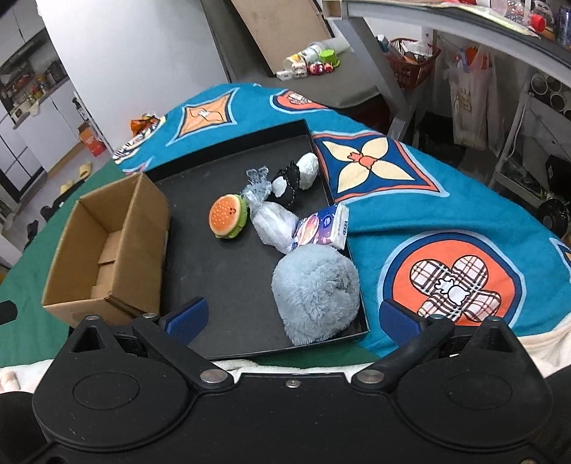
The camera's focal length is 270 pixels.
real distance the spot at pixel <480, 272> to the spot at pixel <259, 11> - 970mm.
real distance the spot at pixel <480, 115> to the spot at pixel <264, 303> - 659mm.
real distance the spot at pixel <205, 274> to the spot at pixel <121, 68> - 1565mm.
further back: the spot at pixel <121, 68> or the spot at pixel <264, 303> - The spot at pixel <121, 68>.
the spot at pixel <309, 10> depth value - 755mm.
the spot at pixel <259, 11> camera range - 667mm.
